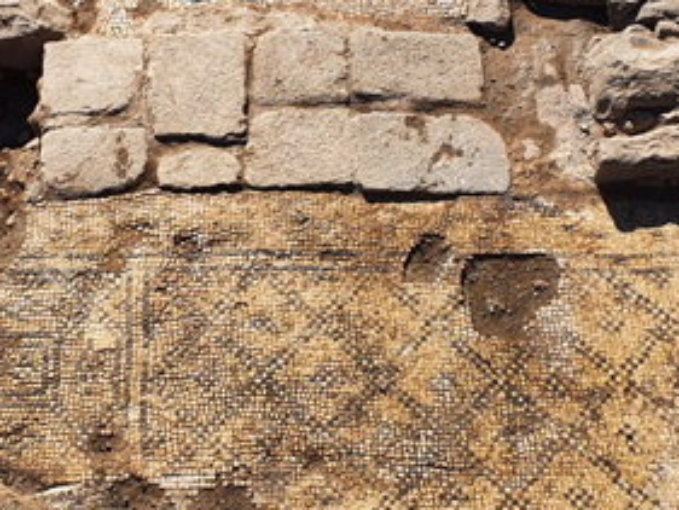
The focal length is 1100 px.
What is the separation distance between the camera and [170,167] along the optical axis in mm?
3896

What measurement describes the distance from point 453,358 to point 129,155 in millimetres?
1333

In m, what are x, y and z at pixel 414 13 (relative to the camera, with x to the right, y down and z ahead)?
(0.28, -0.92, 4.19)

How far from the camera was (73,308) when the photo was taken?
371 cm

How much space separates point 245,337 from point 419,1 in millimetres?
1485

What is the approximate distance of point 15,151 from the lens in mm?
4083

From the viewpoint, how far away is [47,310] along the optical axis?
371 centimetres

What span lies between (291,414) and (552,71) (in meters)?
1.61

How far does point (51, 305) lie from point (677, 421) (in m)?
2.08

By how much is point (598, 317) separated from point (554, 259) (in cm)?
24

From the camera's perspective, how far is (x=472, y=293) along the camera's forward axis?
381cm

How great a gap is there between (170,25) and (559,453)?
6.77ft

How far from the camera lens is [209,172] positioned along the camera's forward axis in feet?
12.7

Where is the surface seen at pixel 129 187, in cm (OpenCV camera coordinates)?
(-75, -24, 388)

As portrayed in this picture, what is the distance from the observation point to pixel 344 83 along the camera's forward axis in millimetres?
4011

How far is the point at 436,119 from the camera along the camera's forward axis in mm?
4020

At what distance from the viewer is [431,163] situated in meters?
3.95

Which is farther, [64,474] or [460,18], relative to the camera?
[460,18]

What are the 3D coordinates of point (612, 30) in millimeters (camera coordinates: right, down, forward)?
(1022, -850, 4196)
